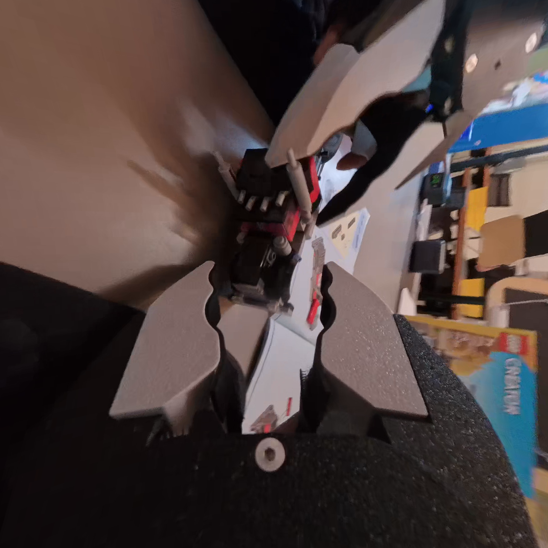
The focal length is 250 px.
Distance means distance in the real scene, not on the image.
What is the direct line distance between pixel [505, 249] and pixel [501, 68]?
Looks like 203.6 cm.

Which is farther away in this picture, pixel [505, 249] or pixel [176, 139]?
That's pixel [505, 249].

How far are pixel [176, 139] and pixel [529, 174] from each other?
They're about 638.5 cm apart.

Looking at this photo, what's the depth of pixel [529, 174]?
439.2 cm.

Which has more distance from the camera: pixel [111, 42] or pixel [501, 68]?
Pixel [501, 68], I'd say.

How long would a straight line from pixel [102, 157] to pixel [345, 417] be?
~13.0 cm

